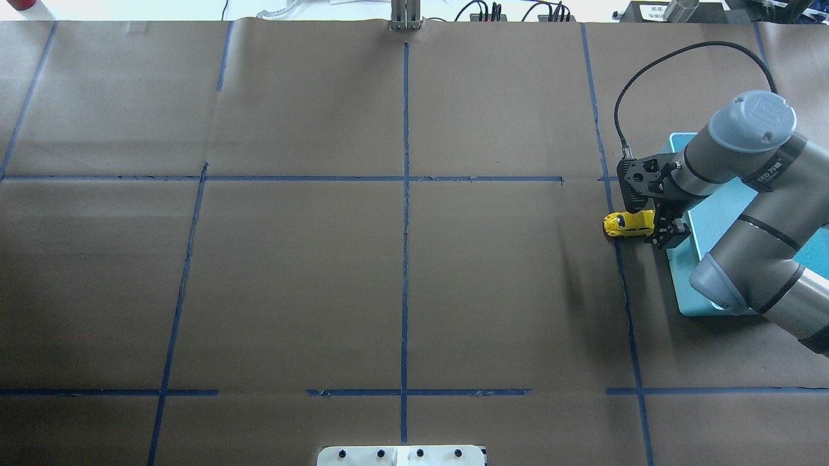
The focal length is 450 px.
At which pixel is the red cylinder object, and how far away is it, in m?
(17, 4), 1.161 m
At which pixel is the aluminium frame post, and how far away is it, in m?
(405, 15), 0.992 m
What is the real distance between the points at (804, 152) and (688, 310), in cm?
34.6
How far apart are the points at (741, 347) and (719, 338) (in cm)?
3.9
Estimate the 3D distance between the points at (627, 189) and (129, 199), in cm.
89.2
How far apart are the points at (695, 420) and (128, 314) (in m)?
0.98
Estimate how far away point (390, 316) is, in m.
0.80
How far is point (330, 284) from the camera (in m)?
0.82
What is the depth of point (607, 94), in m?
0.97
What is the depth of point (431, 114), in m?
0.95
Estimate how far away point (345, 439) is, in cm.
73.0
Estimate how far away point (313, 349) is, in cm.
78.3
